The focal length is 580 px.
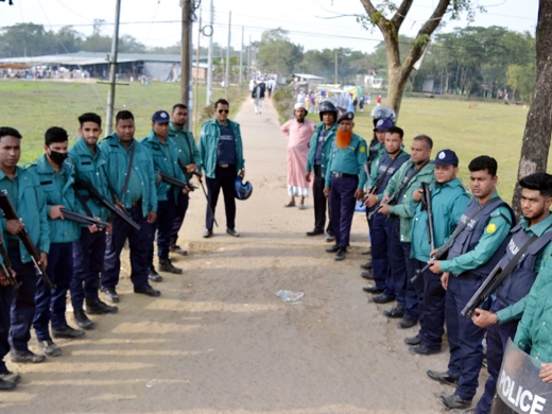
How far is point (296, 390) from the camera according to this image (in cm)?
436

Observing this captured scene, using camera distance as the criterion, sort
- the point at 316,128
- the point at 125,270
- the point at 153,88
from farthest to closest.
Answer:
the point at 153,88, the point at 316,128, the point at 125,270

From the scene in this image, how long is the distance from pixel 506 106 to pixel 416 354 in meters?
63.3

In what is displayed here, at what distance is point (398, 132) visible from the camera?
238 inches

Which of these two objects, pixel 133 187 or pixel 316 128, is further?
pixel 316 128

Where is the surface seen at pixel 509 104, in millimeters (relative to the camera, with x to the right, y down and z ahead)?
(27410, -12050, 67688)

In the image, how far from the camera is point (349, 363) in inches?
191

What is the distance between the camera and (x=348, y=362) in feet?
16.0

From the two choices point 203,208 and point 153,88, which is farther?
point 153,88

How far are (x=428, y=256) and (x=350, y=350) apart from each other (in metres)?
1.10

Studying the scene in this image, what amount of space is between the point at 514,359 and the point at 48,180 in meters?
3.69

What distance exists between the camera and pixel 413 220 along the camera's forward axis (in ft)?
16.6

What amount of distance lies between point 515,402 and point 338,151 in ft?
15.8

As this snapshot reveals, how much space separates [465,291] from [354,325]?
1773mm

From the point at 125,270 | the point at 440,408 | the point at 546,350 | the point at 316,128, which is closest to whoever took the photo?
the point at 546,350

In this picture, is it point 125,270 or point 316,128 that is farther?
point 316,128

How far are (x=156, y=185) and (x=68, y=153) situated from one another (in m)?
1.51

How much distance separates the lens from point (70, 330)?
5105mm

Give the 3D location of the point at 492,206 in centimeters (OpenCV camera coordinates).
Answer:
(153, 0, 407)

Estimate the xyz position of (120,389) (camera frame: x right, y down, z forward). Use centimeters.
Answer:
(-115, 135, 427)

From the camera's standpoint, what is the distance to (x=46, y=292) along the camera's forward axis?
15.6ft

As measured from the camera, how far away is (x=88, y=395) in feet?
13.6

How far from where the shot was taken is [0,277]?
4.05 meters
